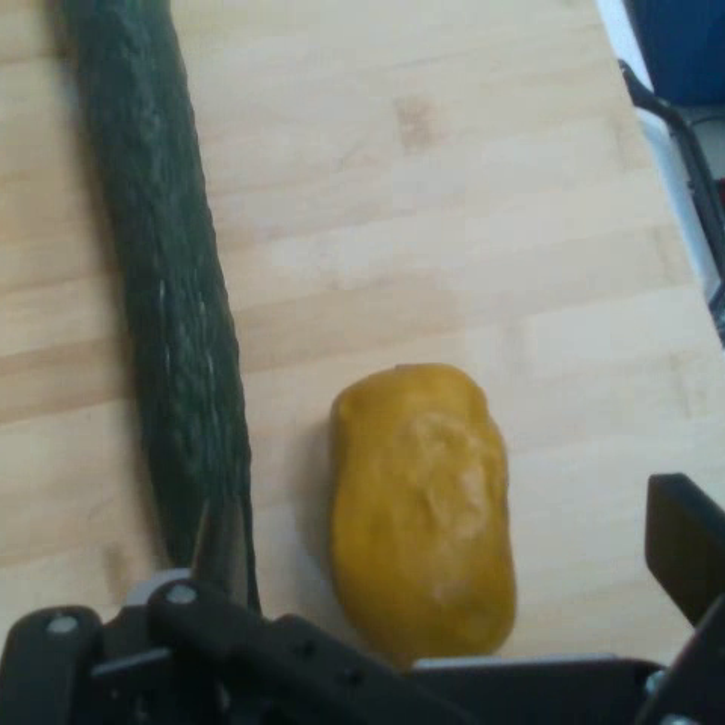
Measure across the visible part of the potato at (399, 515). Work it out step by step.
Actual size ≈ 5.2 cm
Edge pixels: (330, 521), (508, 508)
Apparent size = sqrt((508 - 330)^2 + (521 - 508)^2) = 178 px
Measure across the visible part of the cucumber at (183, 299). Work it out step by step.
Actual size ≈ 3.4 cm
Edge pixels: (125, 311), (225, 292)
Apparent size = sqrt((225 - 125)^2 + (311 - 292)^2) = 102 px
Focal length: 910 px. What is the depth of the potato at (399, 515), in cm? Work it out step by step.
Depth = focal length * actual size / apparent size = 910 * 5.2 / 178 = 26.6 cm
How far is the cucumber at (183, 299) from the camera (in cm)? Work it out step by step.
Depth = focal length * actual size / apparent size = 910 * 3.4 / 102 = 30.3 cm
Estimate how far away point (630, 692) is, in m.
0.108
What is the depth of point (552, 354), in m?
0.326
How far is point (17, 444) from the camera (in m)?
0.315
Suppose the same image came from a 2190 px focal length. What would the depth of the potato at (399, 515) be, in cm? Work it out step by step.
Depth = focal length * actual size / apparent size = 2190 * 5.2 / 178 = 64.0 cm
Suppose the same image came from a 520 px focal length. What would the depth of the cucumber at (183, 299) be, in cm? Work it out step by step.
Depth = focal length * actual size / apparent size = 520 * 3.4 / 102 = 17.3 cm
